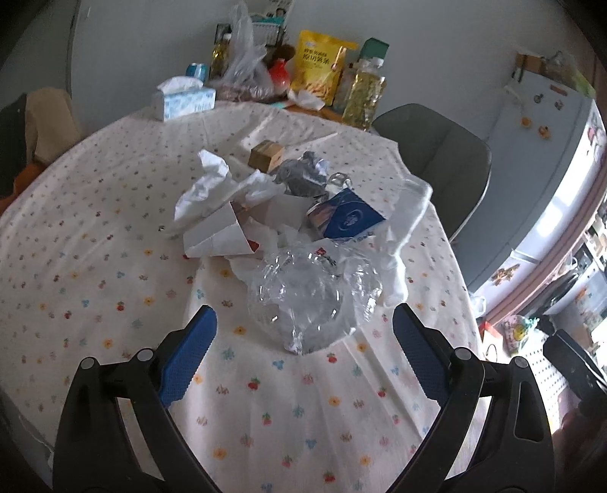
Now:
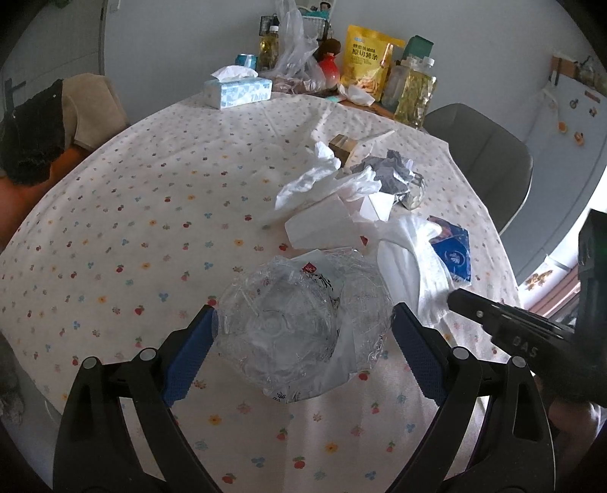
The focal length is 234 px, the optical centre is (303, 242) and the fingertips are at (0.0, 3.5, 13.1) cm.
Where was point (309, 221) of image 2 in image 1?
[203, 229]
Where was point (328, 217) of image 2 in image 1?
[218, 224]
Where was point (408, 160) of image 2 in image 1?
[322, 160]
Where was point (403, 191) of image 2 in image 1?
[319, 193]
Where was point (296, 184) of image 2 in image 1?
[191, 193]
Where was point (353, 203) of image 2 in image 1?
[253, 208]
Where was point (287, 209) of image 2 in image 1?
[187, 219]
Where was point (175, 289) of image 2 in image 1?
[94, 296]
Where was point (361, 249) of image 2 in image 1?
[252, 254]
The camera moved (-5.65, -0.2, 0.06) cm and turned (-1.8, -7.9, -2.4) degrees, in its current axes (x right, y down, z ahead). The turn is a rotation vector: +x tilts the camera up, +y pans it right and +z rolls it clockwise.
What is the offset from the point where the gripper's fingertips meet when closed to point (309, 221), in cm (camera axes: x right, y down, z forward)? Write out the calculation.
In image 1: (203, 229)
Lens distortion: too large to triangulate
Depth by eye ≈ 17.4 cm
Right of the camera = (x - centre x) × depth / focal length = (309 - 303) × 17.4 / 234 = 0.4 cm
Down from the camera = (y - centre y) × depth / focal length = (221 - 242) × 17.4 / 234 = -1.6 cm
From the fingertips = (right, down, depth) - fingertips = (0.4, -1.6, 17.4) - (0.0, 3.5, 13.1) = (0.4, -5.1, 4.3) cm
If I closed now, would that point be between the fingertips? no
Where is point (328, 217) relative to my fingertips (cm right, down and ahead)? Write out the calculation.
In image 1: (218, 224)
Lens distortion: small
Corrected for the turn = (218, 224) rotated by (1.8, 7.9, 2.4) degrees = (254, 215)
Shift in x = 254 - 328 = -74 px
Pixels from centre = 254 - 303 = -49 px
Depth = (focal length × move right - pixels from centre × move ahead) / shift = (234 × (-5.65) - (-49) × 0.06) / (-74) = (-1322.1 - (-2.94)) / (-74) = -1319.16 / (-74) = 17.8 cm
Right of the camera = (x - centre x) × depth / focal length = (328 - 303) × 17.8 / 234 = 1.9 cm
Down from the camera = (y - centre y) × depth / focal length = (217 - 242) × 17.8 / 234 = -1.9 cm
From the fingertips = (right, down, depth) - fingertips = (1.9, -1.9, 17.8) - (0.0, 3.5, 13.1) = (1.9, -5.4, 4.7) cm
If I closed now, would that point be between the fingertips? no
